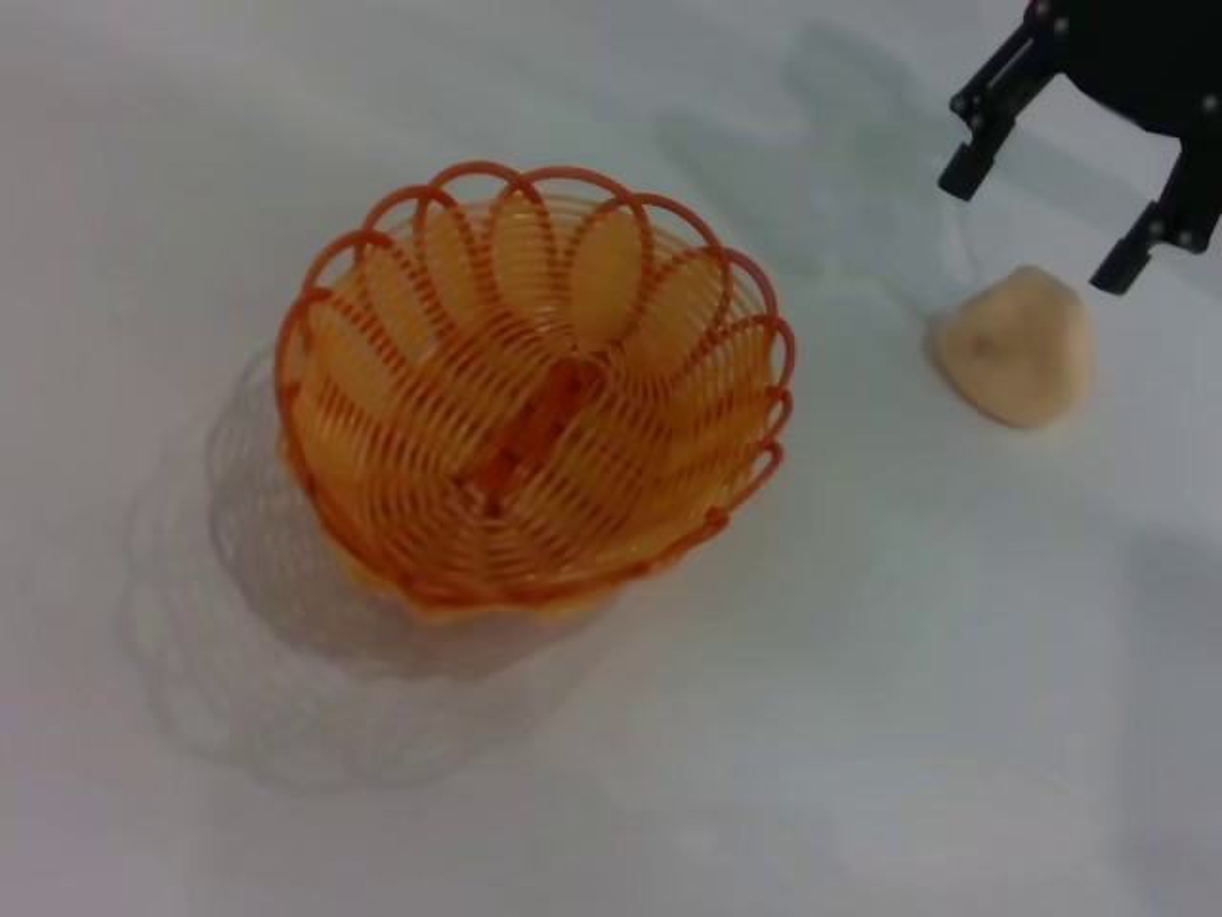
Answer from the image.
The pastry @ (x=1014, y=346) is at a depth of 43.4 centimetres.
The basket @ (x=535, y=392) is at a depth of 35.5 centimetres.
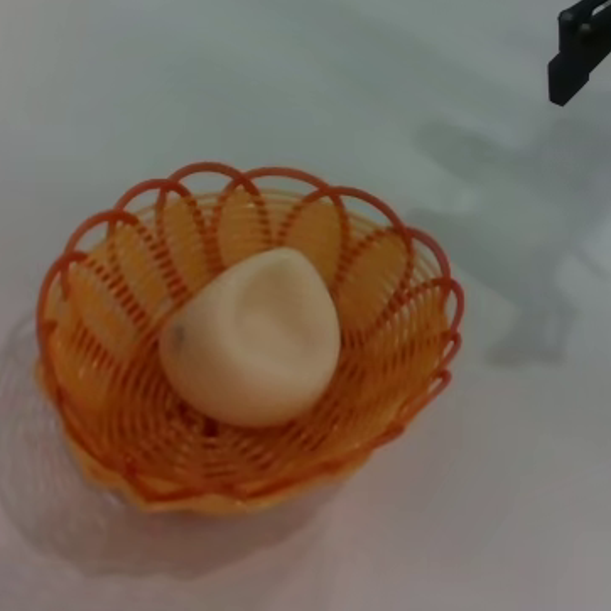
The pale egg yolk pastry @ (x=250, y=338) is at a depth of 33.5 centimetres.
